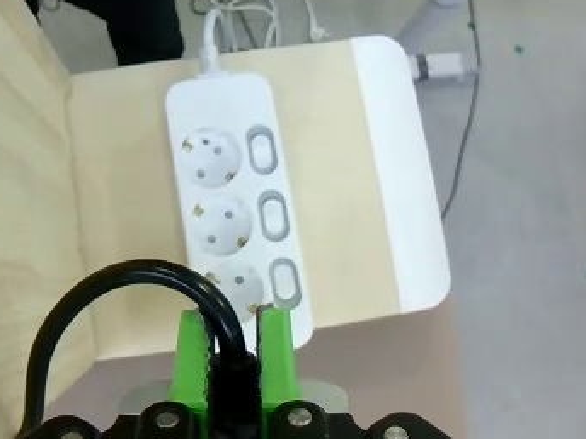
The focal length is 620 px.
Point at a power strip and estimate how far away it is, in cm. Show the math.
Location: (229, 184)
Opposite edges: (213, 73), (254, 311)
Apparent size = √((254 − 213)² + (311 − 73)²) = 242 px
Actual size ≈ 15.1 cm
Depth = focal length × actual size ÷ apparent size = 620 × 15.1 ÷ 242 = 38.7 cm
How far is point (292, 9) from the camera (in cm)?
143.7
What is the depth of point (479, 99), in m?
1.44
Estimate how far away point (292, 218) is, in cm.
37.9
